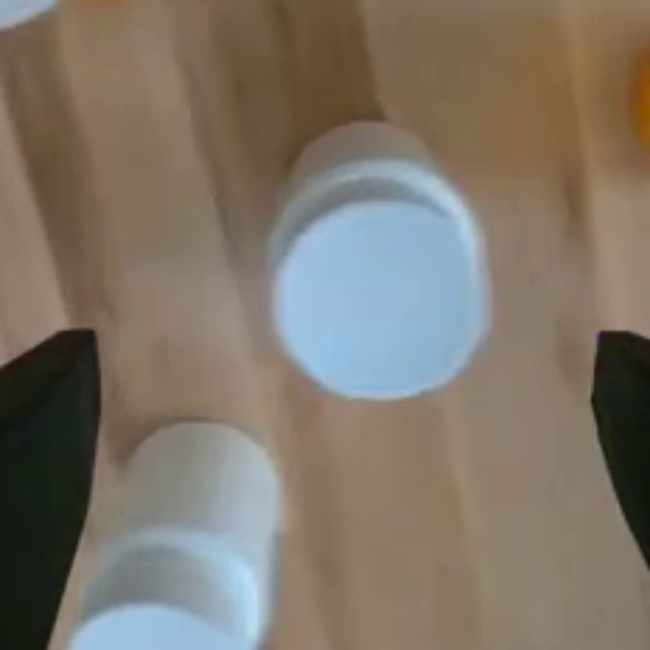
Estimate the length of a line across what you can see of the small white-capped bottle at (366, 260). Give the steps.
Real span ≈ 3.6 cm
Opposite edges: (270, 260), (486, 260)
Span in pixels = 486 - 270 = 216 px
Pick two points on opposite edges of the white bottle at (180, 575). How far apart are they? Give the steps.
Real span ≈ 3.7 cm
Opposite edges: (99, 553), (270, 600)
Span in pixels = √((270 - 99)² + (600 - 553)²) = 177 px
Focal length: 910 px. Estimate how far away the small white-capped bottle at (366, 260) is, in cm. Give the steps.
Distance = focal length × real span / span in pixels = 910 × 3.6 / 216 = 15.2 cm
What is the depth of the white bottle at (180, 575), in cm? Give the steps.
Distance = focal length × real span / span in pixels = 910 × 3.7 / 177 = 19.0 cm
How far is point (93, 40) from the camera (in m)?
0.216
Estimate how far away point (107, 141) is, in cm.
22.1
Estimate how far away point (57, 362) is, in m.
0.093
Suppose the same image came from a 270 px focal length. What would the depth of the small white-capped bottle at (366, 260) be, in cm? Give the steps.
Distance = focal length × real span / span in pixels = 270 × 3.6 / 216 = 4.5 cm
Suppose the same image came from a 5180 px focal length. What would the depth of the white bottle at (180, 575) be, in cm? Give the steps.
Distance = focal length × real span / span in pixels = 5180 × 3.7 / 177 = 108.3 cm
